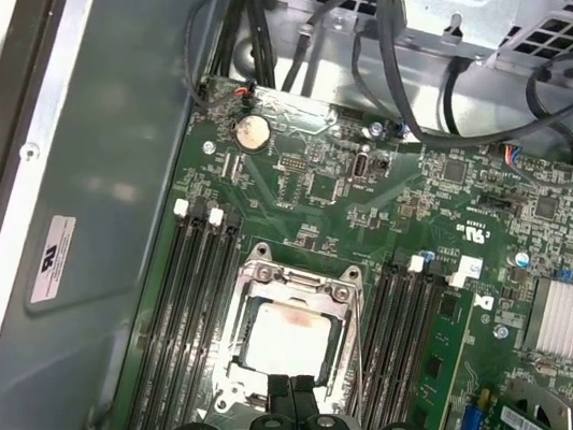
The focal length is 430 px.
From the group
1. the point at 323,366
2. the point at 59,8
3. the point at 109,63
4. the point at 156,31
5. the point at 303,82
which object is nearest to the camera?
the point at 59,8

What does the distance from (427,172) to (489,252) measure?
0.060 metres

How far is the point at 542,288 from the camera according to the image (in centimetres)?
25.2

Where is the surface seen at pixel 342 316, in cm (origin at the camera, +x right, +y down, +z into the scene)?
(3.2, 5.8, 24.4)

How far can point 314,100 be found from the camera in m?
0.261

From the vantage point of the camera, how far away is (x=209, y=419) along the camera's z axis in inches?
9.61

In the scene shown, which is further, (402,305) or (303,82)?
(303,82)

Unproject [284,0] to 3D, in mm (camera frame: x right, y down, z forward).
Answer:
(-2, -137, 276)

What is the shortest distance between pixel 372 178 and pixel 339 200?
2.4cm

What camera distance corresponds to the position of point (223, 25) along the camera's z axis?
0.277m

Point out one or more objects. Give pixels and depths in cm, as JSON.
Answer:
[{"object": "seated cpu", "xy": [290, 338], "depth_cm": 24.1}, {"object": "cpu cover", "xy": [296, 281], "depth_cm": 24.6}]

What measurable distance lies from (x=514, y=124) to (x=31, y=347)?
28.7 cm

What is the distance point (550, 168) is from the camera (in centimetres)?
26.2

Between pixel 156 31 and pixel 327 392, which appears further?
pixel 327 392

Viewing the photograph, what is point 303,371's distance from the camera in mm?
240

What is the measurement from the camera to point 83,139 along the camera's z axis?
14.2cm

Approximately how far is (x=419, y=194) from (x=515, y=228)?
2.38 inches

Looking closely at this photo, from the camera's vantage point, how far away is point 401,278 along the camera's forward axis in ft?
0.814
